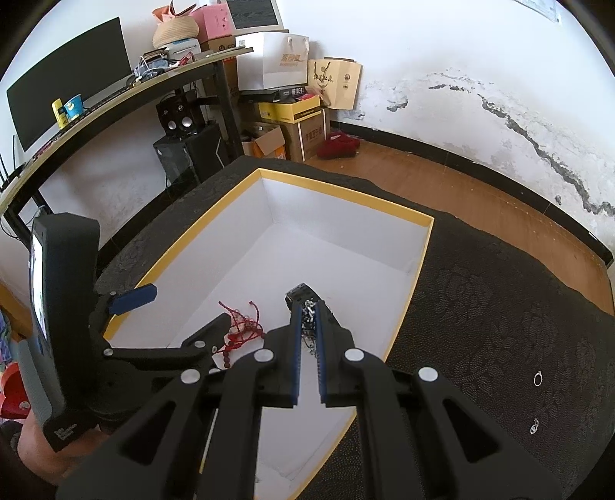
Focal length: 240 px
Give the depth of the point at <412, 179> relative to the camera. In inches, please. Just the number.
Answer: 46.7
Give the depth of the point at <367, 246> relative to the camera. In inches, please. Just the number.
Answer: 12.2
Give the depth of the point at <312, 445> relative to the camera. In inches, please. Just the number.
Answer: 7.3
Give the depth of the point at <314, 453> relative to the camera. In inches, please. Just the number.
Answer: 7.0
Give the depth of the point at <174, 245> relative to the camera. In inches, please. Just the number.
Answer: 9.3
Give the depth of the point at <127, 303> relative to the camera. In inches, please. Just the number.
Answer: 6.5
